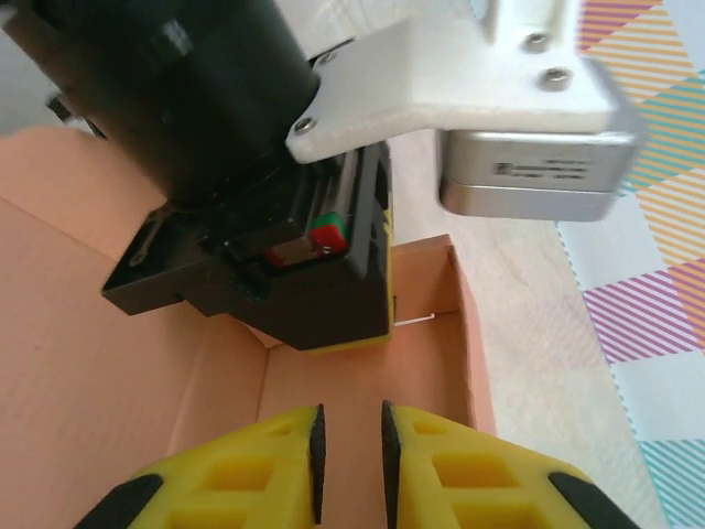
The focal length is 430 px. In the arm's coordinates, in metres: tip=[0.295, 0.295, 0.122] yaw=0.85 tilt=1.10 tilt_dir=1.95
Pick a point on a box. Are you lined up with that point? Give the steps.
Box: at (108, 391)
Spot straight below the gripper: (177, 450)
Error right in the picture: about -0.029 m
Error up in the picture: about 0.017 m
Picture right, in the arm's axes = (cos(yaw), sin(yaw)) = (cos(0.85), sin(0.85)) = (0.660, 0.751)
Picture up, in the arm's axes = (-sin(yaw), cos(yaw)) = (-0.751, 0.660)
Move = error right * picture right + error up * picture up = -0.029 * (0.660, 0.751) + 0.017 * (-0.751, 0.660) = (-0.032, -0.011) m
Goal = tip + move = (0.295, 0.295) + (-0.032, -0.011) = (0.263, 0.284) m
Distance to move = sqrt((-0.032)^2 + (-0.011)^2) = 0.034 m
Lined up (within 0.02 m)? 0.034 >= 0.02, so no
